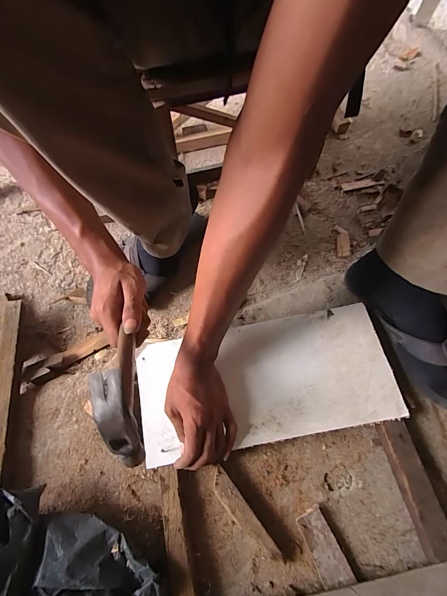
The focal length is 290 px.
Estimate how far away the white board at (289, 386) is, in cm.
42.2
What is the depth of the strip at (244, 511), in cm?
37.9
